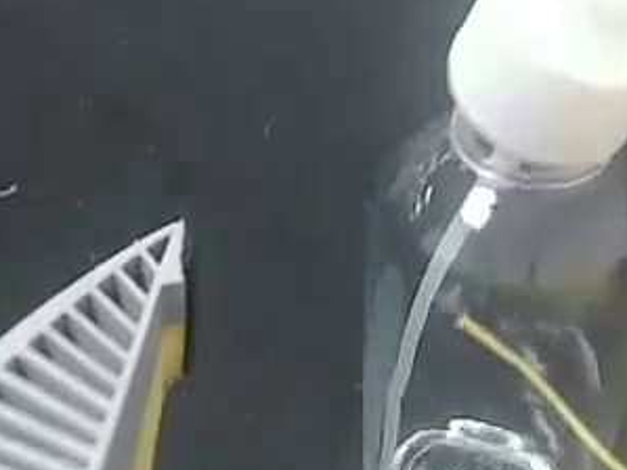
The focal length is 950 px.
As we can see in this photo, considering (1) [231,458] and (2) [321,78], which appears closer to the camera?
(1) [231,458]

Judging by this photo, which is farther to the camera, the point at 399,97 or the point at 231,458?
the point at 399,97

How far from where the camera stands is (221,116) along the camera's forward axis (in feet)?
0.952

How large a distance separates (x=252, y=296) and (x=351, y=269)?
2.6 centimetres

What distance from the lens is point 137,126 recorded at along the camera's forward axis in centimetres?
28.9

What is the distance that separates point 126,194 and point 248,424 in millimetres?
83

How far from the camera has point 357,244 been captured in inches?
10.00

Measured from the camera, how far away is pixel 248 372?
228mm

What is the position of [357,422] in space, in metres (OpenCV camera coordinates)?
(0.010, 0.041, 0.219)

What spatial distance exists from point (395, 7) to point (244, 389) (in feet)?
0.523

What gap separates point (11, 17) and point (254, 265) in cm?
15.0

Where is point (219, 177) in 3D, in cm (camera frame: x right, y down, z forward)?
(-2.7, -1.6, 27.3)

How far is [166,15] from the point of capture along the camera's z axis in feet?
1.077

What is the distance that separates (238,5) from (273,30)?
0.021 metres

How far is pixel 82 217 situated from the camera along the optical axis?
26.5 centimetres

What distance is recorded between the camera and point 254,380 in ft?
0.742

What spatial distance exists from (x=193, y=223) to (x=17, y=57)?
0.103 metres

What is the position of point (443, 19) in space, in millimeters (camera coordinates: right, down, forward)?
(44, -73, 319)

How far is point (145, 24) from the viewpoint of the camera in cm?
32.6

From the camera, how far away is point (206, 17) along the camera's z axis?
32.6cm
